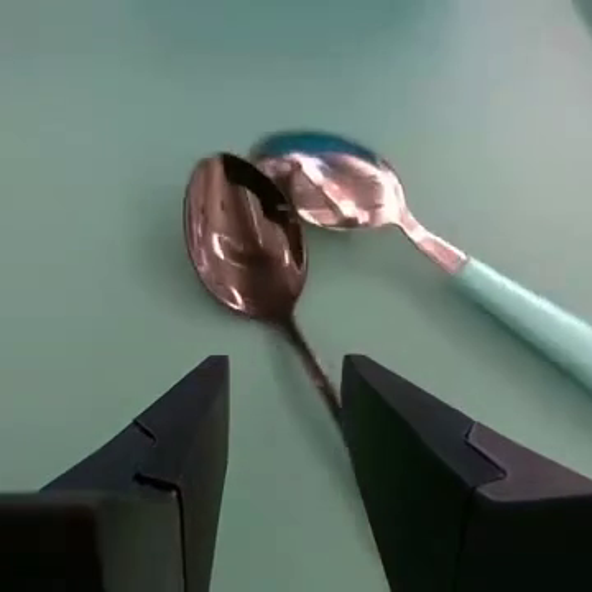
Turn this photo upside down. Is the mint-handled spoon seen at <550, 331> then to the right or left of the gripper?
left
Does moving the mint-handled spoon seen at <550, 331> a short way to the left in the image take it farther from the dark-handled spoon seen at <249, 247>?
no
